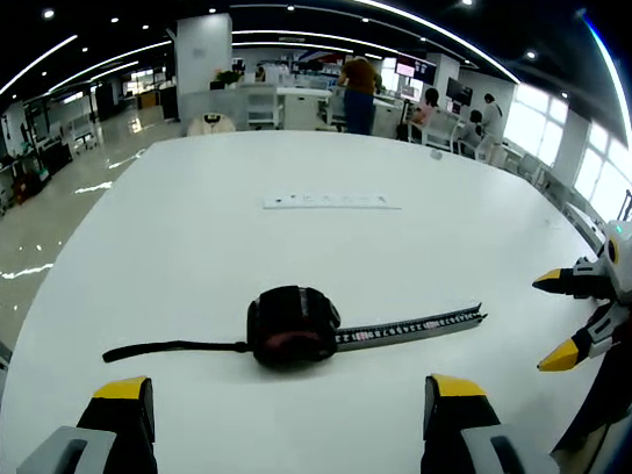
camera-nearest of the black strap located at 176,347 and the surface at 345,234: The black strap located at 176,347
camera depth of the surface at 171,148: 727 mm
more distant: the surface at 430,272 or the surface at 101,157: The surface at 101,157
extra camera distance the surface at 187,81 compared to the surface at 158,192: 3526 mm
the surface at 310,338 observed depth: 209 mm
direct distance the surface at 158,192–the black strap located at 176,347: 405 mm
distance between the surface at 187,81 and the surface at 101,157: 2534 mm
